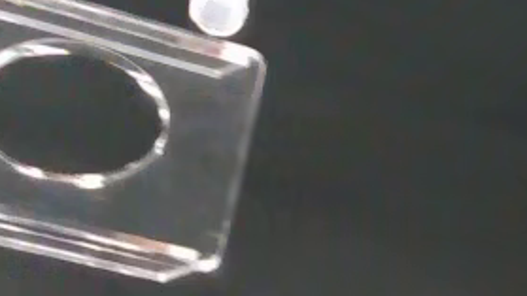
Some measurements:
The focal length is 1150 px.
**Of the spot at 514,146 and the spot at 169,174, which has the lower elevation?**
the spot at 514,146

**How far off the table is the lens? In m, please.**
0.403 m

